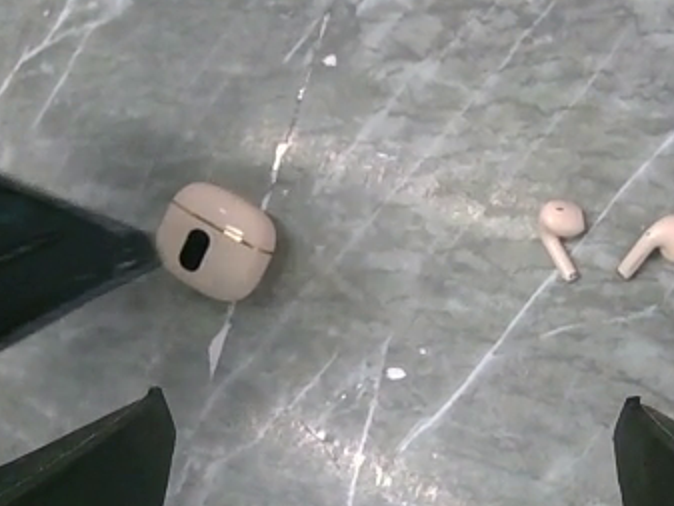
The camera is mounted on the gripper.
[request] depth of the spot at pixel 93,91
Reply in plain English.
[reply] 41.3 cm or so.
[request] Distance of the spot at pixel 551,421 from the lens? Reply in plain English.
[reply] Around 30.3 cm.
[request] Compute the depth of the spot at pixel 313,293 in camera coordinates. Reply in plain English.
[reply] I'd estimate 35.2 cm.
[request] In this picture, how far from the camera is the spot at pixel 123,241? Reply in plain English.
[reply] 28.2 cm, roughly.
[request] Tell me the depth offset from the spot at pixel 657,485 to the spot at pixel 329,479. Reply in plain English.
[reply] 22.0 cm farther.
